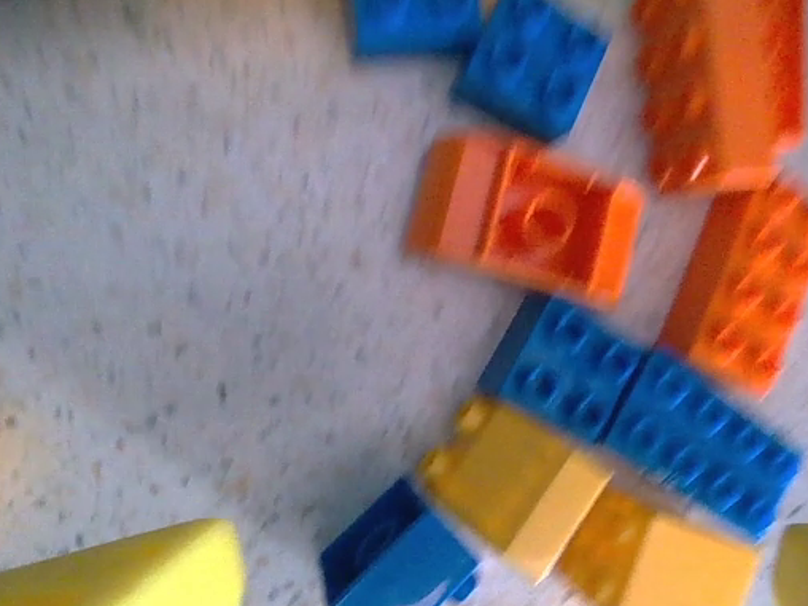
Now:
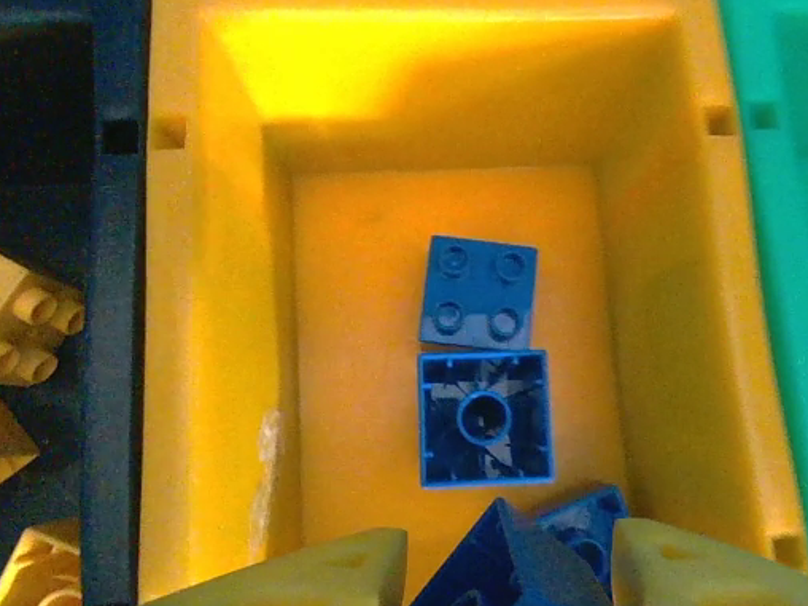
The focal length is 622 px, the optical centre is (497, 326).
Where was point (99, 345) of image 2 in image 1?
out of view
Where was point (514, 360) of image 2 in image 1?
moved
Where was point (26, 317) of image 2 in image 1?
out of view
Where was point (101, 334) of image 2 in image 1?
out of view
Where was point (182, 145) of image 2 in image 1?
out of view
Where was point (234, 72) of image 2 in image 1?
out of view
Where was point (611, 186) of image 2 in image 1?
out of view
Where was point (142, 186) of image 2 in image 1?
out of view
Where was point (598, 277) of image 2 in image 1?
out of view
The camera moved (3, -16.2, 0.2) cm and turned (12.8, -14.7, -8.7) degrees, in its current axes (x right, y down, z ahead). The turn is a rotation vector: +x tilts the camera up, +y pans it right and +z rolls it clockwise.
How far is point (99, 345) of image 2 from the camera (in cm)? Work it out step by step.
Match in image 1: out of view, so can't triangulate
Depth by eye ≈ 11.1 cm
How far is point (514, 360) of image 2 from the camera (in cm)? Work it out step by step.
Match in image 1: it moved, so can't triangulate
Depth by eye ≈ 15.4 cm
